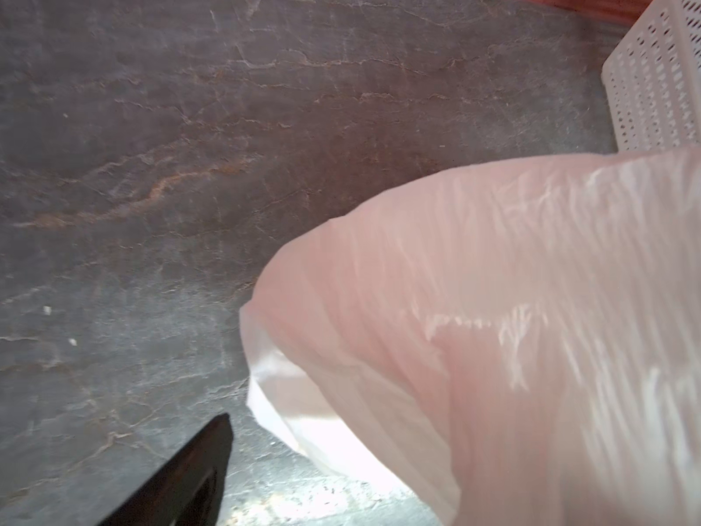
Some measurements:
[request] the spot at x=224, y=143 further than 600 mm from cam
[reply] nope
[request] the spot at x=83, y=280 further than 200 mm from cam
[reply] yep
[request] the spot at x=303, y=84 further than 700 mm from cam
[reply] nope
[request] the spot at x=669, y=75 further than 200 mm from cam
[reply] yep
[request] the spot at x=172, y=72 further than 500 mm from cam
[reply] nope
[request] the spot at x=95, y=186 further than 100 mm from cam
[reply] yep
